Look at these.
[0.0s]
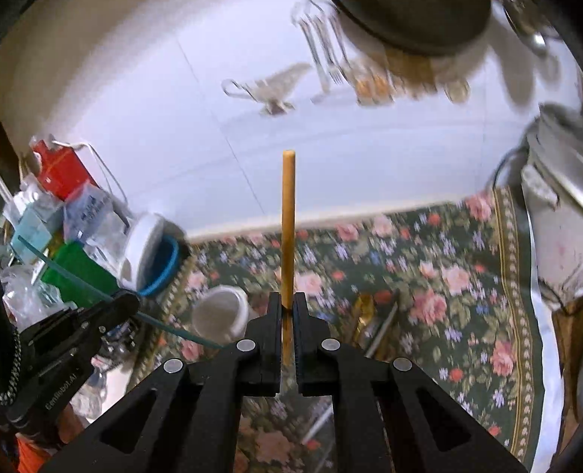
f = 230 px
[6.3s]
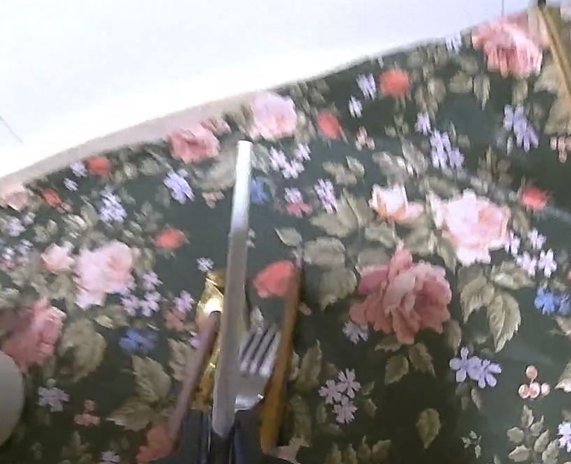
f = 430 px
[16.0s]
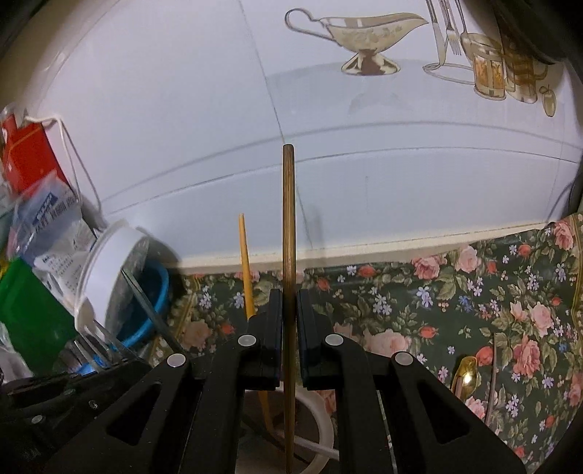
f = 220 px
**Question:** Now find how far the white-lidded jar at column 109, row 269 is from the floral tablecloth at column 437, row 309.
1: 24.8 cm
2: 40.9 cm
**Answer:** 2

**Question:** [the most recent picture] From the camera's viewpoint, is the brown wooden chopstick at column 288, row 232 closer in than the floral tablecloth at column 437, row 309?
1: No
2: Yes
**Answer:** 2

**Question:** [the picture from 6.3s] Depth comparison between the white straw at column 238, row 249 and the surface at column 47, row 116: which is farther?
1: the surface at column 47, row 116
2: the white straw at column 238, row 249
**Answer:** 1

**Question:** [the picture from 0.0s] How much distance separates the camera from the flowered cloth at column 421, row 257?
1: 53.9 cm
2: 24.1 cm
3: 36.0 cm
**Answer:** 3

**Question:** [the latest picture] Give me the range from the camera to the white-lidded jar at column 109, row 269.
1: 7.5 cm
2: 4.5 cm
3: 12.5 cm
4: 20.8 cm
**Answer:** 4

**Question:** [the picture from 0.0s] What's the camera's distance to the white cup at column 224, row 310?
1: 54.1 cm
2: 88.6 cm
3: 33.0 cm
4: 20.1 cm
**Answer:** 3

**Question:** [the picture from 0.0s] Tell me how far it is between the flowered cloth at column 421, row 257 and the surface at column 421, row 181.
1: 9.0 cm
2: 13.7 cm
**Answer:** 2

